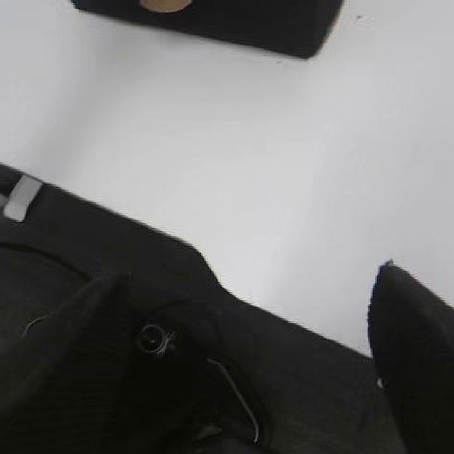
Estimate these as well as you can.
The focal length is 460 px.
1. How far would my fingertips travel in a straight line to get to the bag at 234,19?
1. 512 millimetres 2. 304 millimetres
2. 304 millimetres
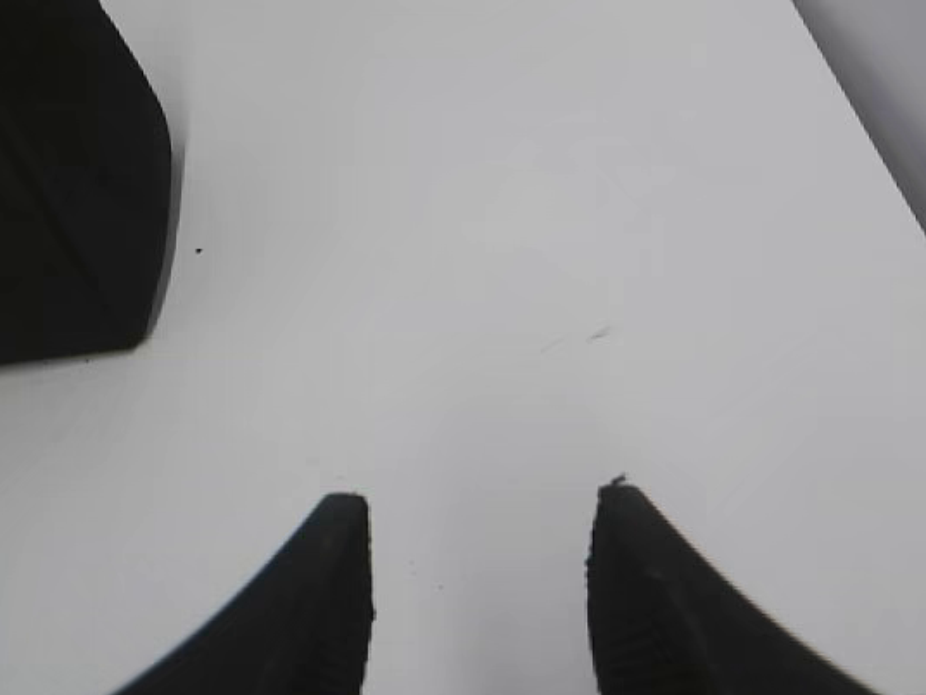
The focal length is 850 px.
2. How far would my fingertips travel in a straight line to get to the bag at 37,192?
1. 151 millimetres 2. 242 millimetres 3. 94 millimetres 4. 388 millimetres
2. 242 millimetres
